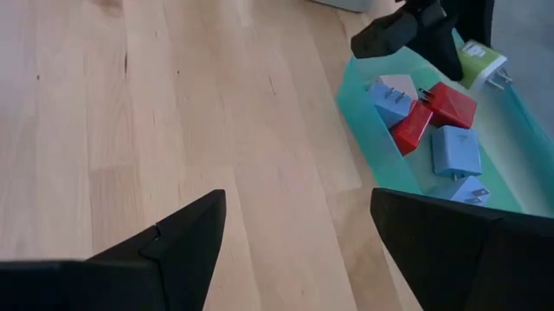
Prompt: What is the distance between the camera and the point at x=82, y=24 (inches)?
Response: 12.9 inches

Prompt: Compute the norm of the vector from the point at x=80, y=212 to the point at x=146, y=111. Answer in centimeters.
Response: 12.0 centimeters

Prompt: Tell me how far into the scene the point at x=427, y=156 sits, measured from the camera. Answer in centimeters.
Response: 35.1 centimeters

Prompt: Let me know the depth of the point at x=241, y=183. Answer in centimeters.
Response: 30.1 centimeters

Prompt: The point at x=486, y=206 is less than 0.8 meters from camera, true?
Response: Yes

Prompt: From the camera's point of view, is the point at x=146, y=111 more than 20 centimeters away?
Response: Yes

